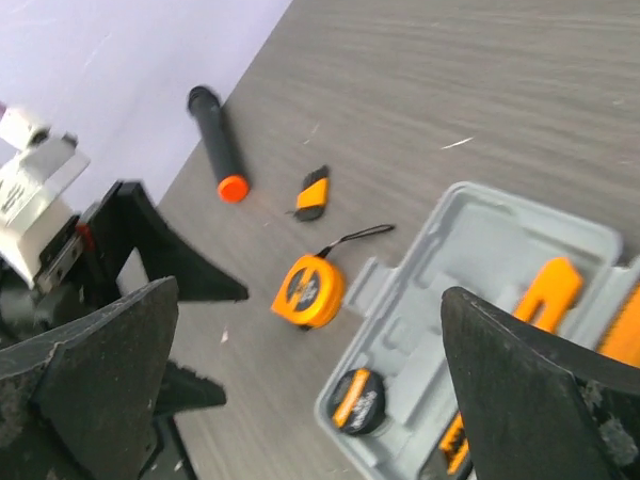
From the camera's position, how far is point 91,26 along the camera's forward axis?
622 mm

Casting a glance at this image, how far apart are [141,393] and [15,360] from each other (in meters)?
0.042

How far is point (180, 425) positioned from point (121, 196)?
0.868ft

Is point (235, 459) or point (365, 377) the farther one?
point (235, 459)

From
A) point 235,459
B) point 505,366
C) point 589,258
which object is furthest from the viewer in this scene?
point 235,459

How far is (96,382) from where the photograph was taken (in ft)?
0.312

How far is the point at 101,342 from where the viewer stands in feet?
0.319

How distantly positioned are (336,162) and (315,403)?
233 millimetres

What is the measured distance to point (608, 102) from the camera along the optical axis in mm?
308

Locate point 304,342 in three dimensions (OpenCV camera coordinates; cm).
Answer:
(-1.4, 8.9, 40.0)

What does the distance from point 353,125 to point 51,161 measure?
0.304 m

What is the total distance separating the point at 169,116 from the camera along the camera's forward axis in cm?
72.8

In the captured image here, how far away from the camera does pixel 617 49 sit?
319 millimetres

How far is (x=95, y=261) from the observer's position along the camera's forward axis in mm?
293

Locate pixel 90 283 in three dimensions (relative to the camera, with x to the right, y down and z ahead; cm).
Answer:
(-14.8, 2.8, 29.4)

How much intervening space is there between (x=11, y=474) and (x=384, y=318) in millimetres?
287

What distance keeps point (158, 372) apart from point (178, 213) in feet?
1.796

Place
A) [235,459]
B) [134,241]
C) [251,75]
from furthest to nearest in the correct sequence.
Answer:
[251,75] > [235,459] > [134,241]

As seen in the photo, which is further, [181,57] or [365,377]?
[181,57]

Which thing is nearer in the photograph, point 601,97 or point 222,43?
point 601,97

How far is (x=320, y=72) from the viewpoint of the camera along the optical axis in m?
0.557

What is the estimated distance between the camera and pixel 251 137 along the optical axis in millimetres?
603

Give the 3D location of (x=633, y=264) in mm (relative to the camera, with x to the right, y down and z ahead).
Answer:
(164, 13, 241)
